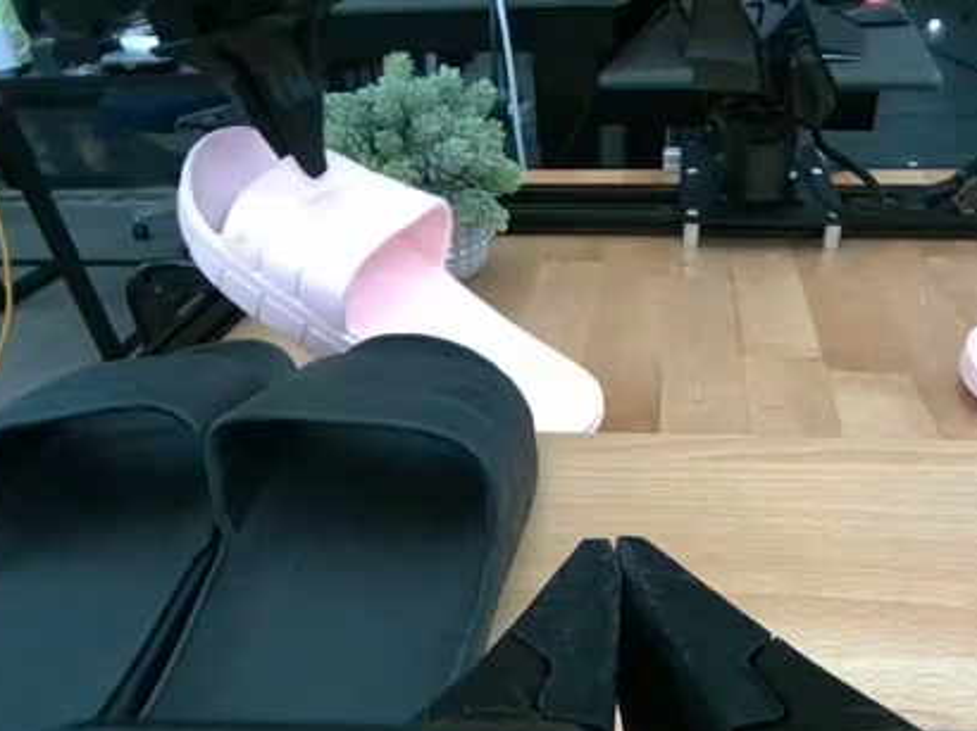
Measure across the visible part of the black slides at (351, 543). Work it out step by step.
True span ≈ 8.9 cm
Edges: (225, 512), (503, 581)
Span in the image = √((503 - 225)² + (581 - 512)²) = 286 px
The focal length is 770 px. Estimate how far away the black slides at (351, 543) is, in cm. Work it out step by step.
Distance from the camera = focal length · true span / span in the image = 770 · 8.9 / 286 = 24.0 cm
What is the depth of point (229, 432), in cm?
23.1
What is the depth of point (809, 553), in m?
0.272
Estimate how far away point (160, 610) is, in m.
0.216
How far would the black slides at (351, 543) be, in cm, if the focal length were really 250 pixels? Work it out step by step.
Distance from the camera = focal length · true span / span in the image = 250 · 8.9 / 286 = 7.8 cm
